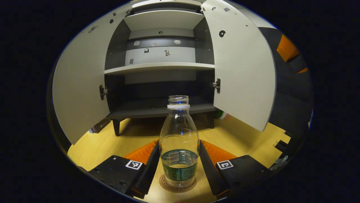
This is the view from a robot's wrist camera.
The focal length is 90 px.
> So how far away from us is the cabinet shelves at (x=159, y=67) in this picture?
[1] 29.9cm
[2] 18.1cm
1
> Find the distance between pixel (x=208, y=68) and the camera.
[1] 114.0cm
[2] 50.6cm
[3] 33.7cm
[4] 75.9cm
3
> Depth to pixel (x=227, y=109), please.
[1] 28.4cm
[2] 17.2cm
1
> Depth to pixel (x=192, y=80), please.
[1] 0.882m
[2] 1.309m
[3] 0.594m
3
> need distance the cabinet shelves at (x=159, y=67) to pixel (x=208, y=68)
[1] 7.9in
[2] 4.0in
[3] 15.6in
1
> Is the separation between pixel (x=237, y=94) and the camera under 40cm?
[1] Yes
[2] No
1
